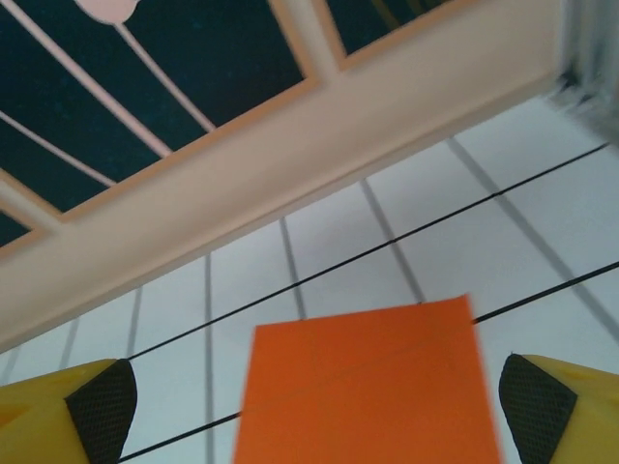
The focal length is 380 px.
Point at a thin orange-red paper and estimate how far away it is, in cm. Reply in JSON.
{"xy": [383, 386], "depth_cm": 27.9}
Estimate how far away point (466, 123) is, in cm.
40.8
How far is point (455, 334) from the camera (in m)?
0.280
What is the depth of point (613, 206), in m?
0.288
